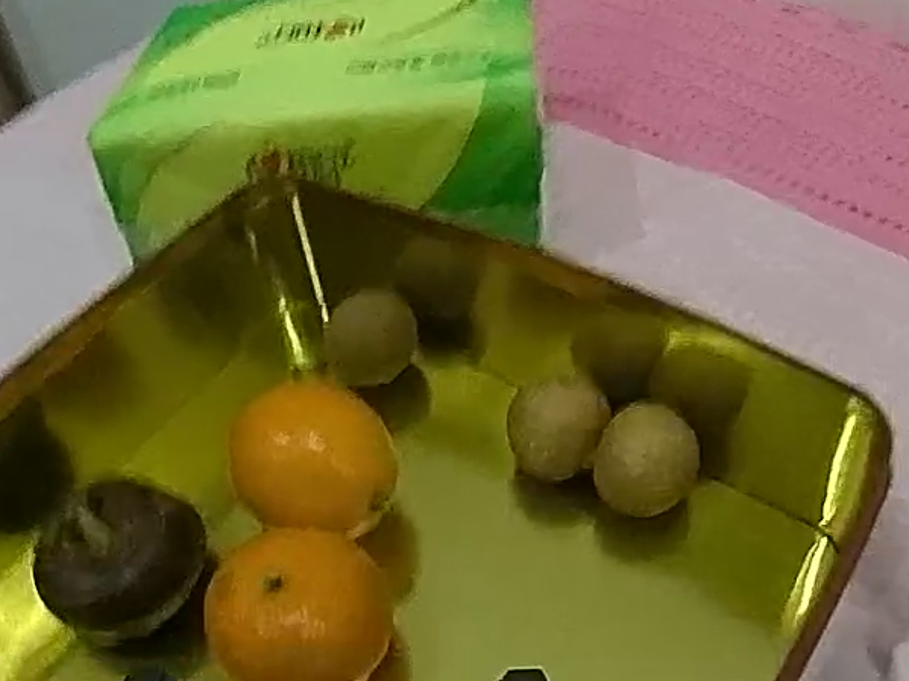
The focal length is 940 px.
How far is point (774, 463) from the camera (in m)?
0.190
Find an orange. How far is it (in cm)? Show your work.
Pixel: (298, 613)
Edge pixels: (207, 641), (386, 588)
Apparent size = √((386 − 207)² + (641 − 588)²) = 187 px
Real size ≈ 3.8 cm
Distance = focal length × real size ÷ apparent size = 940 × 3.8 ÷ 187 = 19.1 cm
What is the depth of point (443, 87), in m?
0.237
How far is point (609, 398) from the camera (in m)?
0.218
